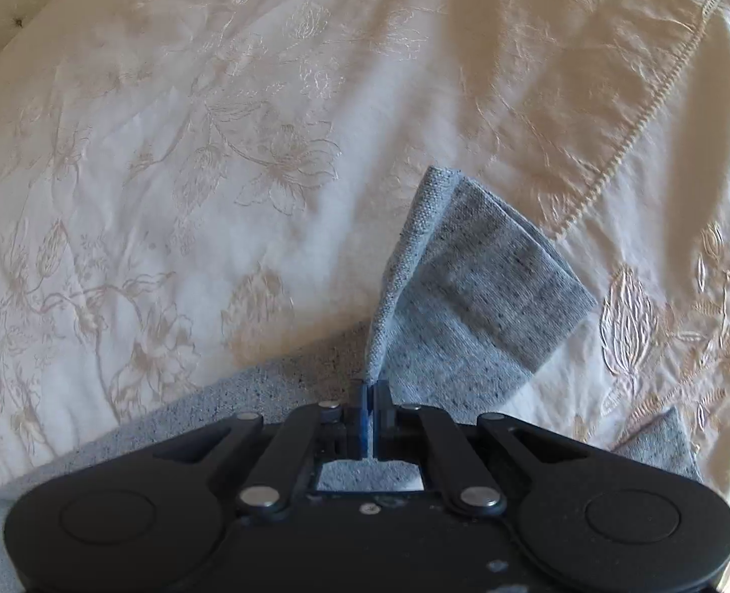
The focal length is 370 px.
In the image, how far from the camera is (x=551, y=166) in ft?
0.605

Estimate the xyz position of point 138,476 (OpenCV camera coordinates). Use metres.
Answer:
(-0.042, 0.033, 0.054)

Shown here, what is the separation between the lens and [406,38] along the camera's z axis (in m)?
0.240

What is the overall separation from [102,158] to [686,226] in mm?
475

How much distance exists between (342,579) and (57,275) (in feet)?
1.189

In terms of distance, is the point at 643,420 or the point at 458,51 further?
the point at 458,51

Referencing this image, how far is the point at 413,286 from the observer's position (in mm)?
148

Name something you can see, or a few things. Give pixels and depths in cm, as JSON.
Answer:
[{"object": "pants", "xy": [467, 289], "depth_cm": 14.5}]

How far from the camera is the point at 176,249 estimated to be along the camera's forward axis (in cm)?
23.7

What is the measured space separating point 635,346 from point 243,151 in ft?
0.919

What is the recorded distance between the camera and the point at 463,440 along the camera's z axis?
7.6cm

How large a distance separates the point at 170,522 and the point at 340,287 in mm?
164

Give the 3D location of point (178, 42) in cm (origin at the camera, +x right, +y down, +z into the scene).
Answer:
(-22.6, -30.7, 33.1)

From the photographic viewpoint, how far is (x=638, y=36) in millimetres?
145

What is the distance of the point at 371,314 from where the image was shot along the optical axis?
194 millimetres

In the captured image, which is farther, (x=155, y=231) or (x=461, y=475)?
(x=155, y=231)

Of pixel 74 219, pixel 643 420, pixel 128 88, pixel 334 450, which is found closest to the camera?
pixel 334 450

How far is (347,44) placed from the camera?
0.841ft
